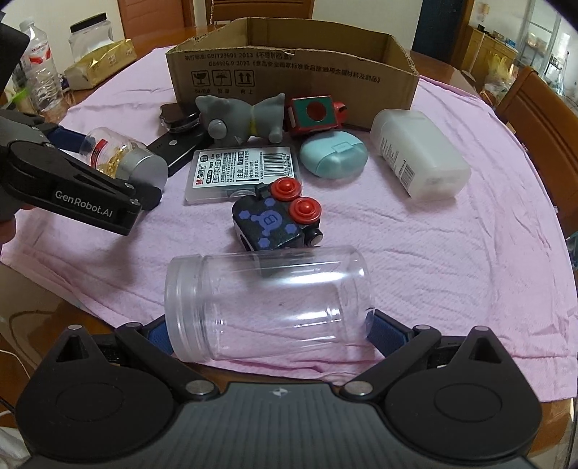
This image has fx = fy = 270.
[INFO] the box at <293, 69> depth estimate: 20.8 centimeters.
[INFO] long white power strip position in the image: Long white power strip not visible.
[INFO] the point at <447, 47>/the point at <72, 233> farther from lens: The point at <447, 47>.
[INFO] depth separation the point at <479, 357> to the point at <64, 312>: 7.5 centimeters.
